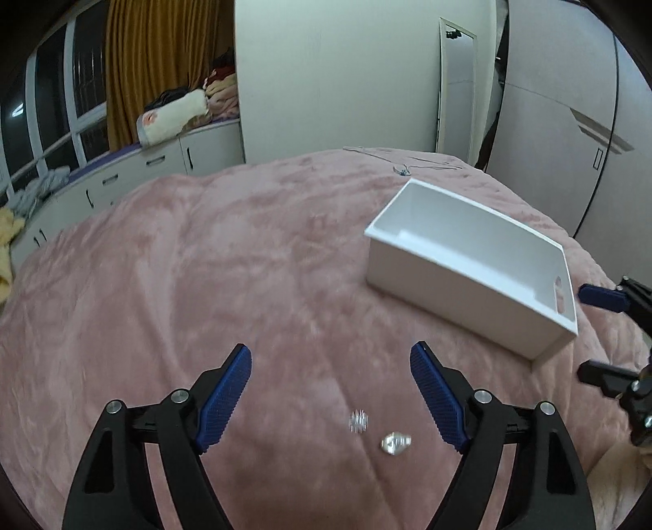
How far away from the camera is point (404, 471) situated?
177mm

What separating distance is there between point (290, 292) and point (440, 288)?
18.6cm

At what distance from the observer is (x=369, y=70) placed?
3.129 ft

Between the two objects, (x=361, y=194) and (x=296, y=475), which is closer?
(x=296, y=475)

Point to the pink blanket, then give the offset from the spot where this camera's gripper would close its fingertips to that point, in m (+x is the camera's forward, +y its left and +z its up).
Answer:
[182, 264], offset (0.210, 0.226, 0.060)

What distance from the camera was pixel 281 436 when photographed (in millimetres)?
191

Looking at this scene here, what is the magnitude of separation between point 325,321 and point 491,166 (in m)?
2.010

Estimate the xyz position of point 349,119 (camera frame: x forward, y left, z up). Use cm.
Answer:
(113.5, -11.3, 86.2)

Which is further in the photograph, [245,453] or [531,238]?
[531,238]

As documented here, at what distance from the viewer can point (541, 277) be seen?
0.311m

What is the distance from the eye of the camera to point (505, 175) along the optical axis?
55.84 inches

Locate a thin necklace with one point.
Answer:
(401, 163)

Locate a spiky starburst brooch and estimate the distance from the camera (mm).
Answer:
(359,420), 216 mm

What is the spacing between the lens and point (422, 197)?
373 mm

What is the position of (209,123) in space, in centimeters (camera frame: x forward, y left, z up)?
(111.5, 68.6, 90.8)

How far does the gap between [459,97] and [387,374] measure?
1846 millimetres

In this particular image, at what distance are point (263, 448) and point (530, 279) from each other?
458 millimetres

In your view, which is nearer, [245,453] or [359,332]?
[245,453]

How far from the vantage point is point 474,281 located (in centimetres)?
22.8

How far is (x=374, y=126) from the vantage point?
1212 millimetres

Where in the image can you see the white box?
[472, 266]
